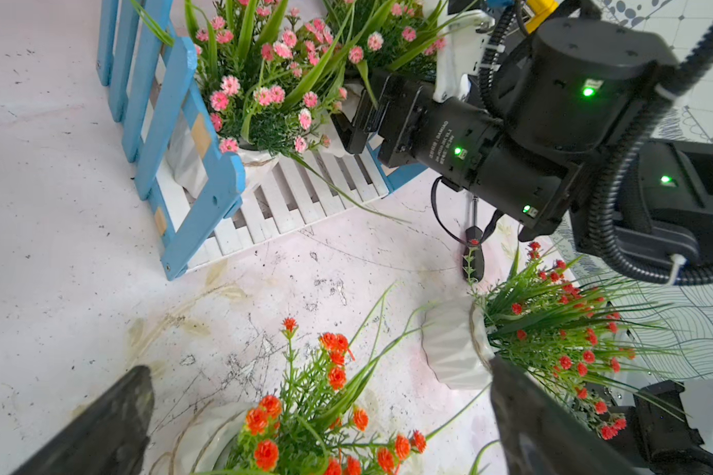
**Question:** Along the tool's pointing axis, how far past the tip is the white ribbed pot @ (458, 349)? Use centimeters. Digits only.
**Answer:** 18.9

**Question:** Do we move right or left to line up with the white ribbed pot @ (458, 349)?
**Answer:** right

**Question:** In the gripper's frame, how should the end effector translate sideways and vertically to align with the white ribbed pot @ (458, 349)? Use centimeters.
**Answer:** 14.0 right, then 21.5 down

